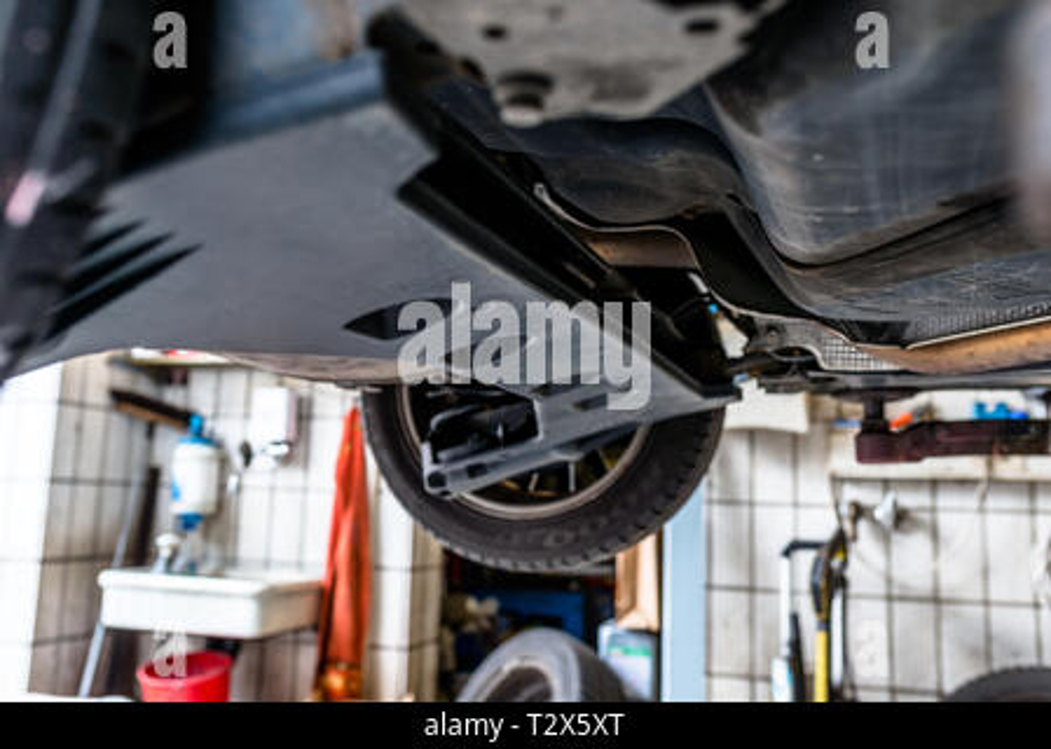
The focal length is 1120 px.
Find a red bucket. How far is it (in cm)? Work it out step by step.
Pixel: (193, 682)
Endpoints: (141, 686), (228, 675)
Apparent size = sqrt((228 - 141)^2 + (686 - 675)^2) = 88 px
Physical size: about 27.1 cm
Distance from the camera = focal length * physical size / apparent size = 1120 * 27.1 / 88 = 344.9 cm
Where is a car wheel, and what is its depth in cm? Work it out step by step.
Pixel: (546, 495)
Endpoints: (387, 480), (687, 495)
Apparent size = sqrt((687 - 387)^2 + (495 - 480)^2) = 300 px
Physical size: about 55.4 cm
Distance from the camera = focal length * physical size / apparent size = 1120 * 55.4 / 300 = 206.8 cm
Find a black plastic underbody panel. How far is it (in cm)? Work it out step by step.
Pixel: (319, 265)
Endpoints: (115, 209), (726, 392)
Apparent size = sqrt((726 - 115)^2 + (392 - 209)^2) = 638 px
Physical size: about 70.5 cm
Distance from the camera = focal length * physical size / apparent size = 1120 * 70.5 / 638 = 123.8 cm
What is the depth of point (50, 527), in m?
3.672
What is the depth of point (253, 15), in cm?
112.1
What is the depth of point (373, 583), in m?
3.861
